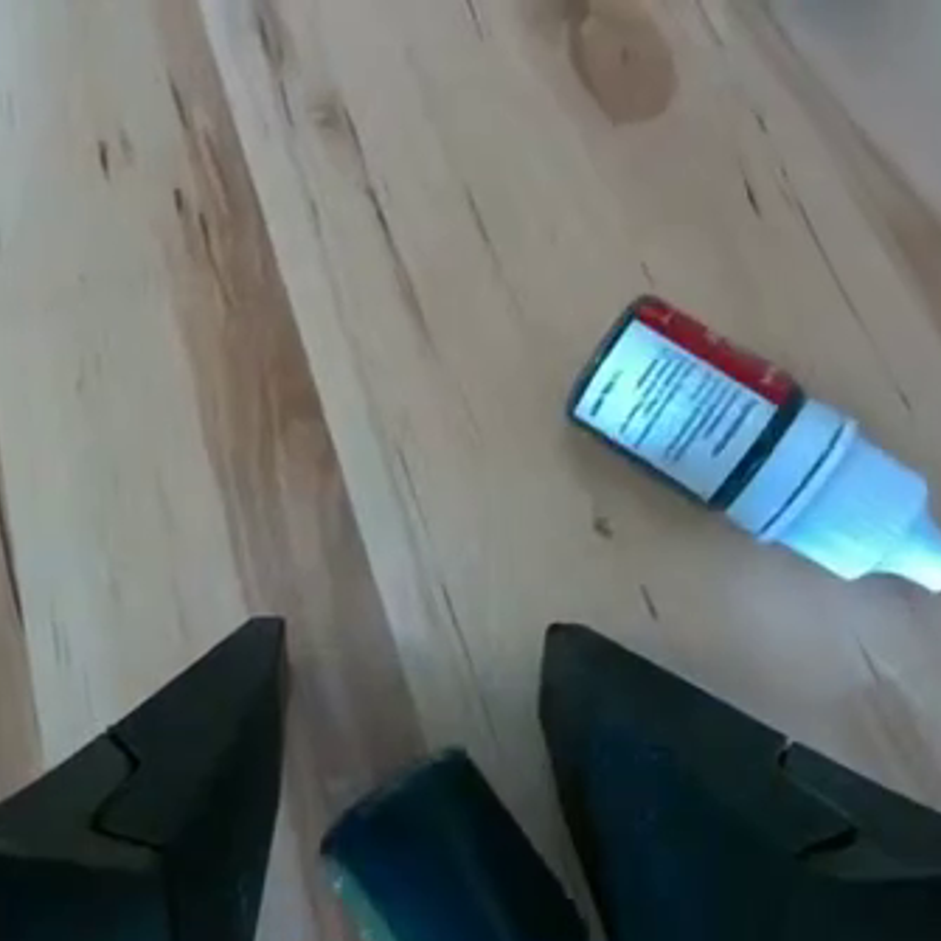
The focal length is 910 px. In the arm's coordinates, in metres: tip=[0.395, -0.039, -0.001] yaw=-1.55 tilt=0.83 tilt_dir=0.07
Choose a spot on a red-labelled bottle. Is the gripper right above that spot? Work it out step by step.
Red-labelled bottle: at (751, 448)
Spot straight below the gripper: (433, 675)
Gap right in the image ≈ 0.034 m
Gap up in the image ≈ 0.017 m
Image right, in the arm's axes = (cos(yaw), sin(yaw)) = (cos(-1.55), sin(-1.55)) = (0.021, -1.000)
Image up, in the arm's axes = (-sin(yaw), cos(yaw)) = (1.000, 0.021)
Move = gap right × image right + gap up × image up = 0.034 × (0.021, -1.000) + 0.017 × (1.000, 0.021) = (0.018, -0.034) m
Goal = tip + move = (0.395, -0.039) + (0.018, -0.034) = (0.413, -0.073) m
Distance to move = √(0.018² + (-0.034)²) = 0.038 m
Lined up (within 0.02 m)? 0.038 ≥ 0.02, so no
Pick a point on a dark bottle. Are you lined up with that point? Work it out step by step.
Dark bottle: at (425, 860)
Spot straight below the gripper: (433, 675)
Gap right in the image ≈ -0.002 m
Gap up in the image ≈ -0.023 m
Image right, in the arm's axes = (cos(yaw), sin(yaw)) = (cos(-1.55), sin(-1.55)) = (0.021, -1.000)
Image up, in the arm's axes = (-sin(yaw), cos(yaw)) = (1.000, 0.021)
Move = gap right × image right + gap up × image up = -0.002 × (0.021, -1.000) + (-0.023) × (1.000, 0.021) = (-0.023, 0.002) m
Goal = tip + move = (0.395, -0.039) + (-0.023, 0.002) = (0.372, -0.037) m
Distance to move = √((-0.023)² + 0.002²) = 0.023 m
Lined up (within 0.02 m)? 0.023 ≥ 0.02, so no
